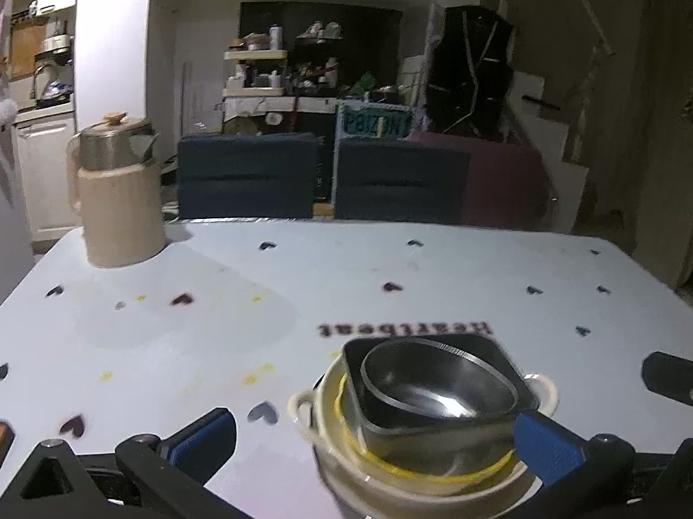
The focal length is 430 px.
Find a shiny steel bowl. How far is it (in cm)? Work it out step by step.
Position in the image: (428, 379)
Opposite edges: (363, 360), (517, 404)
Span in the image = sqrt((517 - 363)^2 + (404 - 360)^2) = 160 px
Actual span: about 11.8 cm
Distance from the camera = focal length * actual span / span in the image = 430 * 11.8 / 160 = 31.7 cm
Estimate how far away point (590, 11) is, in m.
1.759
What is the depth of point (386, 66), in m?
2.198
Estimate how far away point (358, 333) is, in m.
0.507
